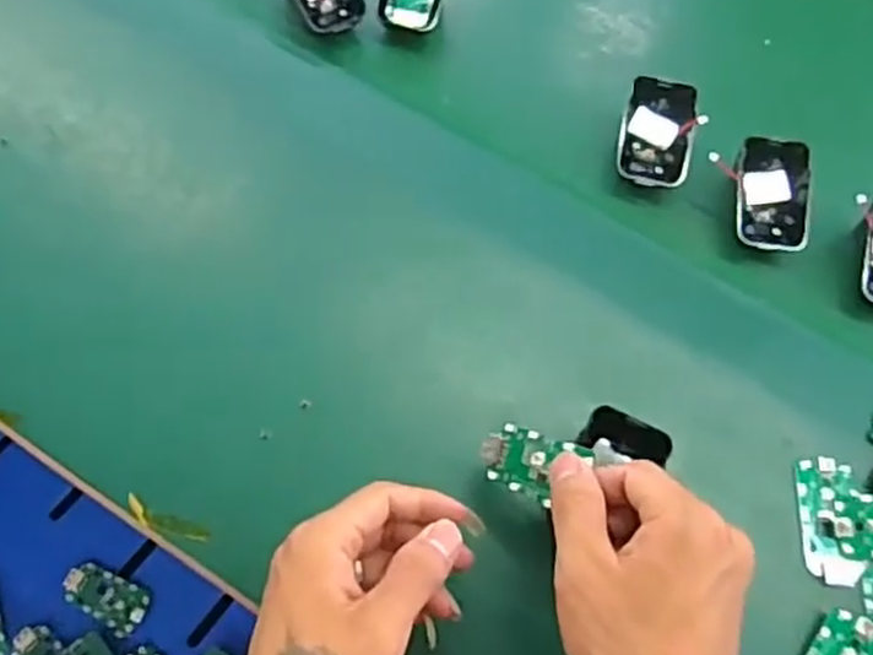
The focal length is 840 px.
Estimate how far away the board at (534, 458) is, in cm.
40.7
